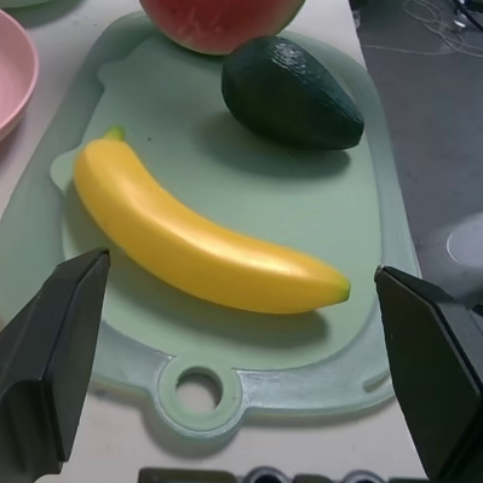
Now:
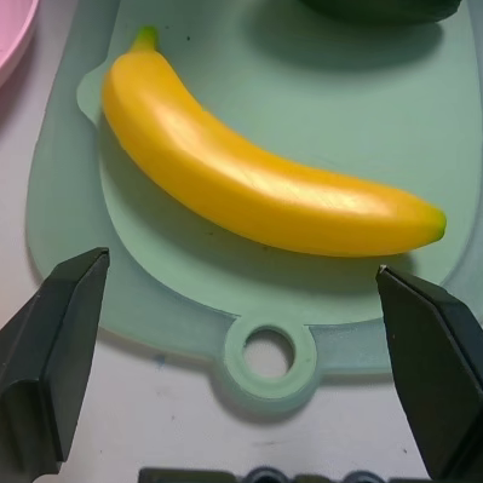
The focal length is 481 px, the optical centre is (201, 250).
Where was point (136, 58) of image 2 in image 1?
[106, 143]
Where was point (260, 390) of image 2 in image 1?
[190, 422]
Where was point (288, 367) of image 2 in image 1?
[215, 406]
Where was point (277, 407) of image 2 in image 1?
[205, 440]
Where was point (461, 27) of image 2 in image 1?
[363, 157]
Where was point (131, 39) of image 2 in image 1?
[103, 131]
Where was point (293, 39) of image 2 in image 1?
[234, 150]
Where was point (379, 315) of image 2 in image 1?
[297, 366]
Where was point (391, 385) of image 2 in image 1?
[307, 426]
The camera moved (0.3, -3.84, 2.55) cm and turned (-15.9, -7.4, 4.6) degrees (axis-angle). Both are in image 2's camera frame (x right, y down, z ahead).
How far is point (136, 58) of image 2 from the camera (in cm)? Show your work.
Same point in image 1: (106, 143)
Lens distortion: small
Without the rotation = (106, 143) rotated by (15.9, 7.4, -4.6) degrees = (148, 0)
Shift in y = 0 - 58 = -58 px
Pixels from centre = 0 - 250 = -250 px
Depth = (focal length * move down - pixels from centre * move ahead) / shift = (481 * (-3.84) - (-250) * 2.55) / (-58) = (-1847.04 - (-637.5)) / (-58) = -1209.54 / (-58) = 20.9 cm
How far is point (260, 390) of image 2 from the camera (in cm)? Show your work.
Same point in image 1: (190, 422)
Lens distortion: small
Without the rotation = (190, 422) rotated by (15.9, 7.4, -4.6) degrees = (259, 280)
Shift in y = 280 - 390 = -110 px
Pixels from centre = 280 - 250 = 30 px
Depth = (focal length * move down - pixels from centre * move ahead) / shift = (481 * (-3.84) - 30 * 2.55) / (-110) = (-1847.04 - 76.5) / (-110) = -1923.54 / (-110) = 17.5 cm
